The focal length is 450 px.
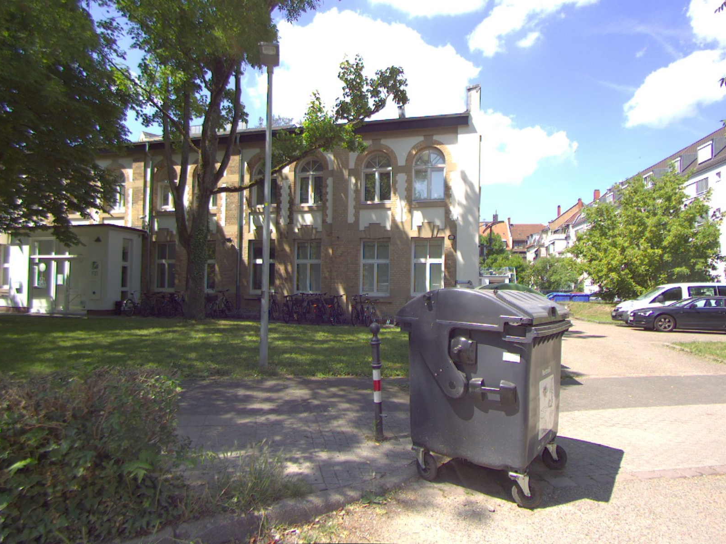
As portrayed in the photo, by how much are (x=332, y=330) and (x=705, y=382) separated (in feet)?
24.2

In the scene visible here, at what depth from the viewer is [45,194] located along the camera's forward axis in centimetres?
1272

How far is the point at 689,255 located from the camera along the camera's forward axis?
2567cm

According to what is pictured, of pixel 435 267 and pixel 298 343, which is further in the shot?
pixel 435 267

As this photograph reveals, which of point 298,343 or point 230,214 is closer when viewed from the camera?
point 298,343

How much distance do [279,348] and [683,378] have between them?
6536 millimetres

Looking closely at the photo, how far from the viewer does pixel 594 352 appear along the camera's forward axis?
9755mm

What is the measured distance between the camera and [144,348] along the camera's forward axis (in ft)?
25.7

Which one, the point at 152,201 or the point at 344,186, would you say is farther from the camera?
the point at 152,201

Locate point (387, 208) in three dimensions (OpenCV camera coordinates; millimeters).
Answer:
(958, -2443, 17989)

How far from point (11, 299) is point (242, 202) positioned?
1156cm

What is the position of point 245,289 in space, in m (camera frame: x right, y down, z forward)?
(-5.15, 0.76, 19.30)

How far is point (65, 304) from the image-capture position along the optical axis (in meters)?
19.2

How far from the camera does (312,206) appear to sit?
18.7m

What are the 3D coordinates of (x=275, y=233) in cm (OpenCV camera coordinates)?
(-376, -161, 1903)

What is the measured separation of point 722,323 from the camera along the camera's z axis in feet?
54.0

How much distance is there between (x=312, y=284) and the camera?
762 inches

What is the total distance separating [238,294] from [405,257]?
24.4 feet

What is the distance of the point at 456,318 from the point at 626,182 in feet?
105

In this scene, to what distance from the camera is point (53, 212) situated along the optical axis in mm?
12802

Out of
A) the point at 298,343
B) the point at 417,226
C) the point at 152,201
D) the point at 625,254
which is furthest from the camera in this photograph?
the point at 625,254

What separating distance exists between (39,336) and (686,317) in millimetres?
19988

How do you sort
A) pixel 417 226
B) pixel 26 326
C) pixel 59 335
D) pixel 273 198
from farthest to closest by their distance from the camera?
pixel 273 198 > pixel 417 226 > pixel 26 326 > pixel 59 335
